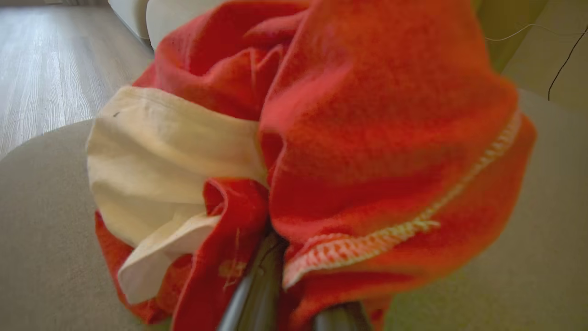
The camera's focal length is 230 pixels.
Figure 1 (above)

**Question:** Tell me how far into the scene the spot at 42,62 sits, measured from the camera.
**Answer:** Depth: 112 cm.

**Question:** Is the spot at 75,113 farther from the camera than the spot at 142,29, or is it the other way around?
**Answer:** I think the spot at 142,29.

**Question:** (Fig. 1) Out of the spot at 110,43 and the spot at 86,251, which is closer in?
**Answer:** The spot at 86,251 is closer to the camera.

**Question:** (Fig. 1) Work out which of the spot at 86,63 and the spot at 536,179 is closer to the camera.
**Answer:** the spot at 536,179

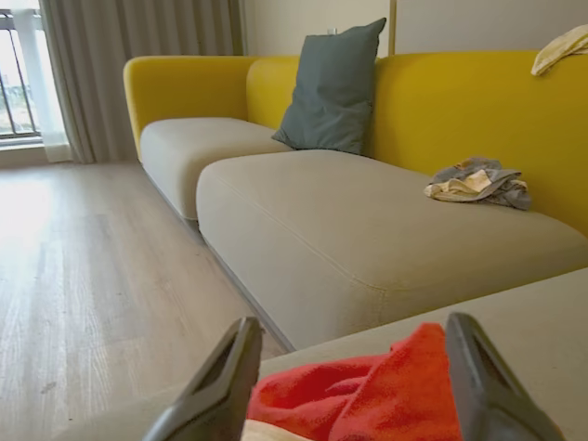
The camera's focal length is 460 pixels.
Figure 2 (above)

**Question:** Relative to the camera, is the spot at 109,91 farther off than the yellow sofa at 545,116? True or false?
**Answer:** True.

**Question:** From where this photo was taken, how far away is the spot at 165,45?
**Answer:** 322 cm or so.

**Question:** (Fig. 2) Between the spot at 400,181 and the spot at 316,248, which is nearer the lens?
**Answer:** The spot at 316,248 sits closer.

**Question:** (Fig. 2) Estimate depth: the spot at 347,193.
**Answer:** Roughly 103 cm.

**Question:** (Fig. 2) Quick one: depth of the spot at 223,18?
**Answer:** Looks like 332 cm.

